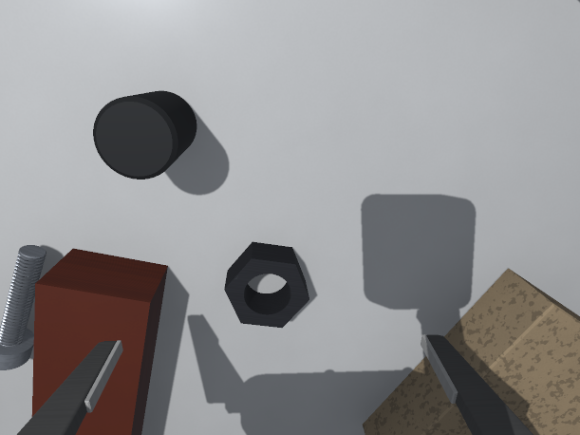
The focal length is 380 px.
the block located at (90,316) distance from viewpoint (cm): 14.6
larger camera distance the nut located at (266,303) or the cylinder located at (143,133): nut
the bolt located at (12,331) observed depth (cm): 16.5
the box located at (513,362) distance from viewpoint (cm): 16.6
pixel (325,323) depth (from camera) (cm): 19.1
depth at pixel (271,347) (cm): 19.4
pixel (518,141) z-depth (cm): 16.5
